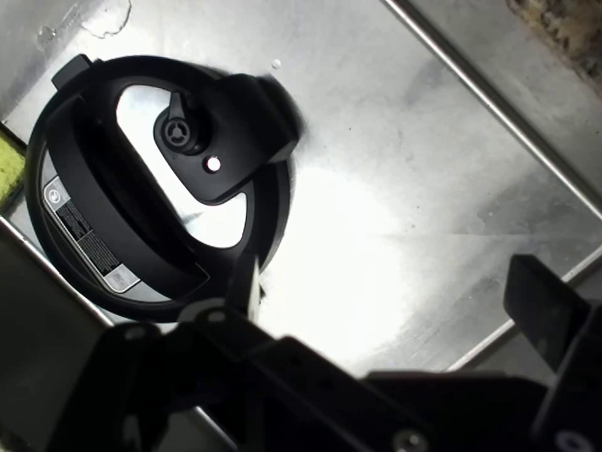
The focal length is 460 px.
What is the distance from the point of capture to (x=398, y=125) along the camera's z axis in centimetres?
36.7

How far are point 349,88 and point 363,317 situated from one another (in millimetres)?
194

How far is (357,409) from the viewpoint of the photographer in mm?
76

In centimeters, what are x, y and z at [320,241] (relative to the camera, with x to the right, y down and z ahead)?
(1.6, 1.3, 39.7)

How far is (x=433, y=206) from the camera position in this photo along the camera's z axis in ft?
1.231

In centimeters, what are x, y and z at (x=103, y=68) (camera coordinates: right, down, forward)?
(-15.1, -12.0, 35.0)

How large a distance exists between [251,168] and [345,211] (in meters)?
0.097

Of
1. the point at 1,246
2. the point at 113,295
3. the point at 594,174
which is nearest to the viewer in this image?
the point at 594,174

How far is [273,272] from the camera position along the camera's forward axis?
0.410 m

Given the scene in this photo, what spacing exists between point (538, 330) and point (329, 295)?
10.64 inches

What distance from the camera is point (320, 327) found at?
41.1cm

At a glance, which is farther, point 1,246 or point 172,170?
point 1,246

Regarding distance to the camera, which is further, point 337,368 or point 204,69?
point 204,69

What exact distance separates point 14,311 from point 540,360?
0.413 meters

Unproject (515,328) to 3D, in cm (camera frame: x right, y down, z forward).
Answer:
(17.6, 8.4, 37.9)

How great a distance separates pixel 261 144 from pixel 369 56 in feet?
0.375

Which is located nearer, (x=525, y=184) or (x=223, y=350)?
(x=223, y=350)

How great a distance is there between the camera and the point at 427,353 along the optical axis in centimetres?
40.1

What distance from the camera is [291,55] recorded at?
371mm

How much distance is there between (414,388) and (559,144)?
0.307 meters

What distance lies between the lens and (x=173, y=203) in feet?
1.174

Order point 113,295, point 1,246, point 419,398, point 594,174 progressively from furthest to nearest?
point 1,246
point 113,295
point 594,174
point 419,398

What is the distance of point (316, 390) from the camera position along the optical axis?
0.083m
